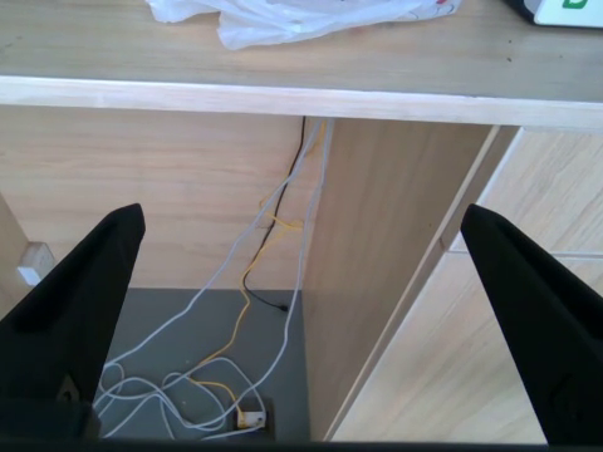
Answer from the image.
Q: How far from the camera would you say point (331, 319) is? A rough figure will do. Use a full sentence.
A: The distance from the camera to point (331, 319) comes out to 0.83 metres.
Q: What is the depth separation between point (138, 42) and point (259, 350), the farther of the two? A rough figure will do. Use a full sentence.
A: Relative to the camera, point (259, 350) is deeper than point (138, 42) by 0.88 metres.
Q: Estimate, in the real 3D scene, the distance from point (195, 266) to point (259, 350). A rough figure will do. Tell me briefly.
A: The 3D distance between point (195, 266) and point (259, 350) comes to 0.29 metres.
